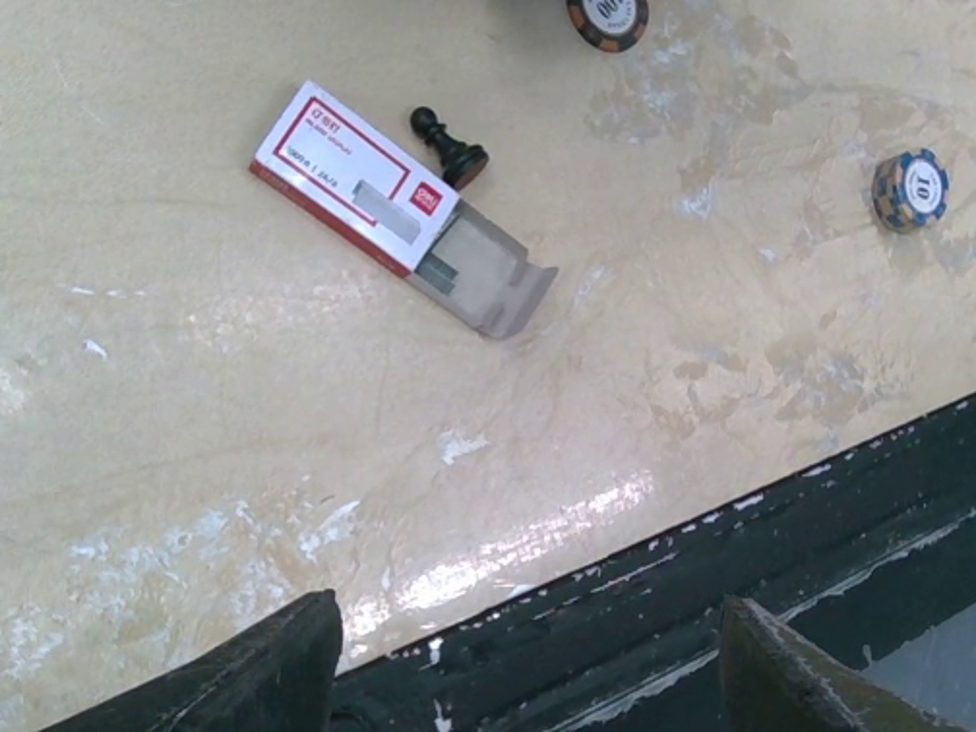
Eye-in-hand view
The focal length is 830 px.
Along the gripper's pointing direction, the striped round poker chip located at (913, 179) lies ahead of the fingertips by 31.8 centimeters.
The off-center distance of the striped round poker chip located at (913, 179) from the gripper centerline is 18.4 centimeters to the right.
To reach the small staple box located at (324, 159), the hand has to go left.
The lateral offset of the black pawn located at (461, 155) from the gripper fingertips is 3.5 centimeters to the left.
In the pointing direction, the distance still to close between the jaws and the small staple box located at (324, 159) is 20.3 centimeters.
